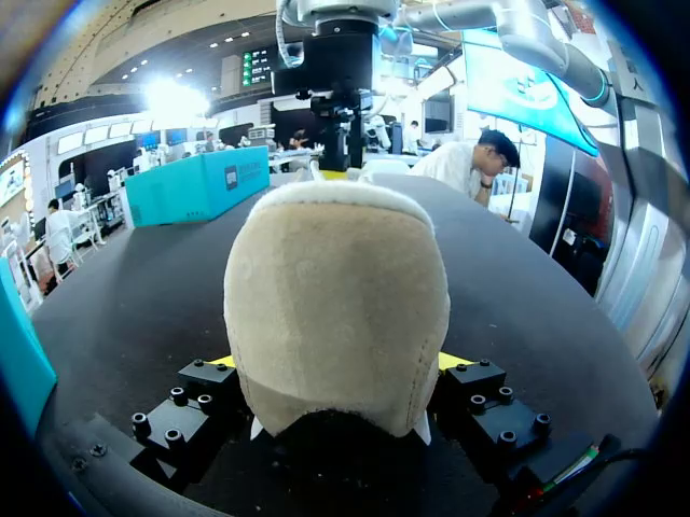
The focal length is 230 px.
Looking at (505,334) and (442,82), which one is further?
(442,82)

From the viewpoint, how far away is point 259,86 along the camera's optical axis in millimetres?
4531

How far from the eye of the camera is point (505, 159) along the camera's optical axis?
2.811 feet

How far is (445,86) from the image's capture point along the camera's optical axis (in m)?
3.681

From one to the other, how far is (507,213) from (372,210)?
1991 millimetres

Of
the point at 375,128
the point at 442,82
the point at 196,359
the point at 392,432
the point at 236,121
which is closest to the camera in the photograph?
the point at 392,432

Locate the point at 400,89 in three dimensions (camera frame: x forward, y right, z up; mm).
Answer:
(4476, 1486, 4478)

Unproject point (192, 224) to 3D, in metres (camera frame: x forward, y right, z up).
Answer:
(0.392, -0.309, 0.081)

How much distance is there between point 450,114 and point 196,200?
5.816 m

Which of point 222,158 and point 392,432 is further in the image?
point 222,158

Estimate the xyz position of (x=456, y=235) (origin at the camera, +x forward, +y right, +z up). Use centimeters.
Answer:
(33.8, 18.5, 4.6)

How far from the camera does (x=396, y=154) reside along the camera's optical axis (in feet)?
10.869

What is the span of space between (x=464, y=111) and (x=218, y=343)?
17.755ft

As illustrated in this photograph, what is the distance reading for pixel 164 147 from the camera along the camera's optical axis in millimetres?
3769

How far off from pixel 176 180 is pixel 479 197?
4.401ft

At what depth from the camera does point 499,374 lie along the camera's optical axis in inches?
2.39

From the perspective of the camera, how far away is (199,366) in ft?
0.221

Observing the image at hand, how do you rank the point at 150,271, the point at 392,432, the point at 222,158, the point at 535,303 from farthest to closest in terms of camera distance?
the point at 222,158
the point at 150,271
the point at 535,303
the point at 392,432

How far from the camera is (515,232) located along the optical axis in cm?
37.0

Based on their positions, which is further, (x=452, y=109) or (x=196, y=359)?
(x=452, y=109)

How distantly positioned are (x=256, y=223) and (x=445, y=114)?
596.0 cm

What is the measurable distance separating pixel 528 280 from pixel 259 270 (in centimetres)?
31.1

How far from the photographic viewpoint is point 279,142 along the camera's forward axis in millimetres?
5167
